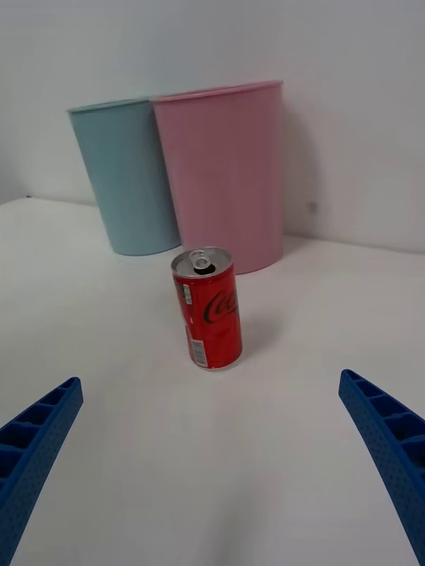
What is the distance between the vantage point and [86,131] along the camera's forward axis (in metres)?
0.472

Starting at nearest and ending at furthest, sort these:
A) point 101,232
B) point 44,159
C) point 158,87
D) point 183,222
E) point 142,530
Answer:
point 142,530 → point 183,222 → point 158,87 → point 101,232 → point 44,159

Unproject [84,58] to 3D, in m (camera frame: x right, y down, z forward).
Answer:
(-0.228, -0.417, 0.630)

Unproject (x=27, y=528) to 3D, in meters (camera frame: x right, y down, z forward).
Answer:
(-0.118, 0.158, 0.223)

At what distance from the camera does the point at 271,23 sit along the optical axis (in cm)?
42.6

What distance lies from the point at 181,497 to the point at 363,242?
16.29 inches

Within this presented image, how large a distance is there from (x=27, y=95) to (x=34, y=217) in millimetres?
276

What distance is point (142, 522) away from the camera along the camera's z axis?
218 mm

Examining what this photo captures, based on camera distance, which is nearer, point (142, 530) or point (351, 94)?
point (142, 530)

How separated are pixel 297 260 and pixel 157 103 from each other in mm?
269

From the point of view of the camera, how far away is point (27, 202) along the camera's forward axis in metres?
0.973

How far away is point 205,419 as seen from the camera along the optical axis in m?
0.280

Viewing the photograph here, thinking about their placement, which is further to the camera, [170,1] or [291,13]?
[170,1]

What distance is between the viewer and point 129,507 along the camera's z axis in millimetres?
227

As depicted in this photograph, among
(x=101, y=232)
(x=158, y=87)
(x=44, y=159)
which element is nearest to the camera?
(x=158, y=87)

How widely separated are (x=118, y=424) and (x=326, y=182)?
0.405m

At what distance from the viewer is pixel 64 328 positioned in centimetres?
41.6

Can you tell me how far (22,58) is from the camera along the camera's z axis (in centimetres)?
73.6

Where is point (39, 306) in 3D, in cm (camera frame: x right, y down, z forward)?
(-22.9, 2.8, 46.8)

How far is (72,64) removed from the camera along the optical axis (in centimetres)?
65.4

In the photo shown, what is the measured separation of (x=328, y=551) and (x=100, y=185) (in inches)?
19.55

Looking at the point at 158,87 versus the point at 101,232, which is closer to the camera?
the point at 158,87

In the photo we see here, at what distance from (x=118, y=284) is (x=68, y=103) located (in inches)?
18.33
